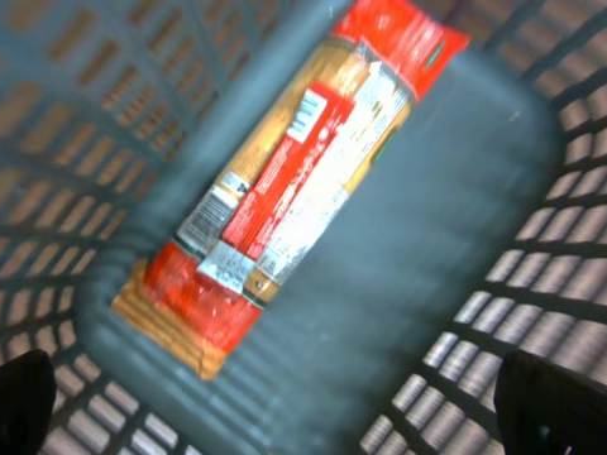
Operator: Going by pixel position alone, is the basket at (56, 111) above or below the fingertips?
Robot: above
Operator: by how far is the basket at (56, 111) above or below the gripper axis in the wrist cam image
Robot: 39 mm up
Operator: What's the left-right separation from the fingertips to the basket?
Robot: 93 mm to the left
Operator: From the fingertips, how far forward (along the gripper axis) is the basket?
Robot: 117 mm
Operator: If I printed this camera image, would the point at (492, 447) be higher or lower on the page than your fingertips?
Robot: lower
